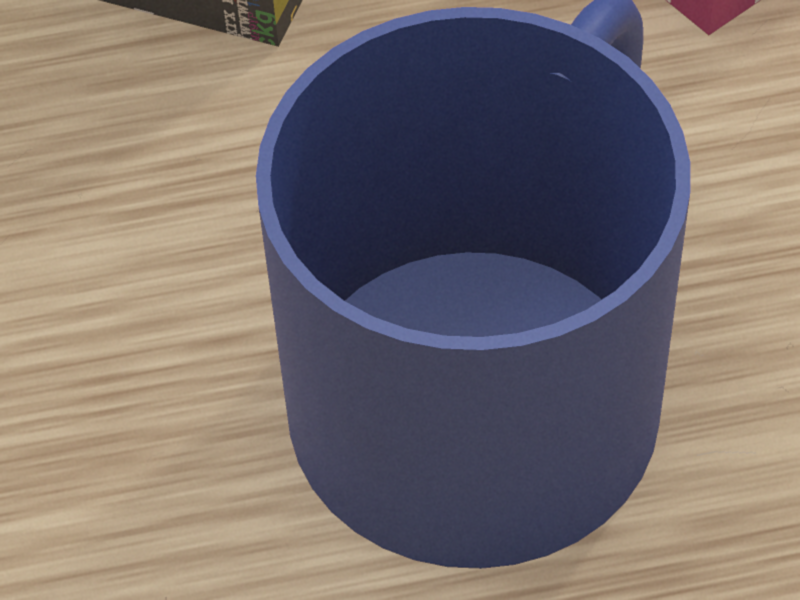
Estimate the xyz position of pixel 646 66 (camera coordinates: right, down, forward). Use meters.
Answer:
(0.066, -0.062, 0.576)

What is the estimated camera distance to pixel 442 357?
1.379 ft

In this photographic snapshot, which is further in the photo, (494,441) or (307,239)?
(307,239)

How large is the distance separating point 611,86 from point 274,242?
0.085 m

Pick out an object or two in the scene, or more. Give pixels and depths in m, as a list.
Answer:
- mug (475, 237): 0.532 m

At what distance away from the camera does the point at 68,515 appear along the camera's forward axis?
503 mm

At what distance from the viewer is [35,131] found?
1.867 feet

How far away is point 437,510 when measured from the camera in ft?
1.546

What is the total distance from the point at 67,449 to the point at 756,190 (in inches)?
7.30

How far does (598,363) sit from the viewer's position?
435 millimetres

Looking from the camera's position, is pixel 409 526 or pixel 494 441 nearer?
pixel 494 441

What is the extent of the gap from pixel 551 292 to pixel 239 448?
0.086 metres

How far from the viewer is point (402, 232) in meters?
0.525

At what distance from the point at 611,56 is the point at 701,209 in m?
0.099

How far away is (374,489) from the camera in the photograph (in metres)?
0.474

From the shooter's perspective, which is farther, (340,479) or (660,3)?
(660,3)

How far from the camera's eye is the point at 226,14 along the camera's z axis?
22.79 inches

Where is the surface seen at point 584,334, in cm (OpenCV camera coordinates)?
(3.6, 0.7, 42.3)
